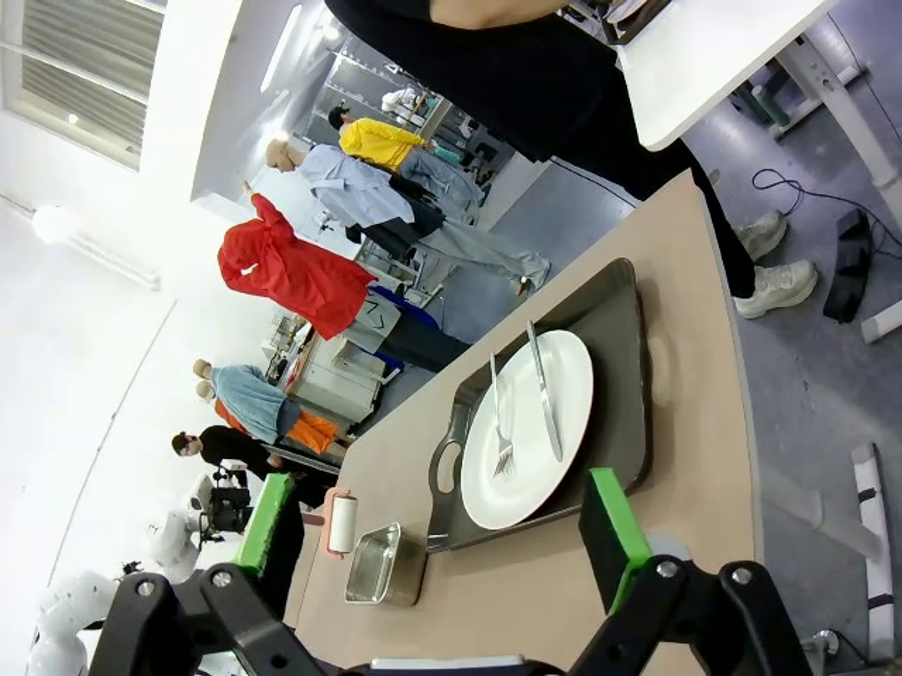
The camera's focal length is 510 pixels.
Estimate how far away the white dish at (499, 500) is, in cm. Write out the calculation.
Physical size ≈ 25.6 cm
Edge pixels: (484, 528), (571, 332)
Size in pixels = sqrt((571 - 484)^2 + (528 - 332)^2) = 214 px
Depth = focal length * physical size / size in pixels = 510 * 25.6 / 214 = 61.0 cm
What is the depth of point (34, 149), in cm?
361.7
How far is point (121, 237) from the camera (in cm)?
446.6
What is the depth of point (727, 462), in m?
0.36
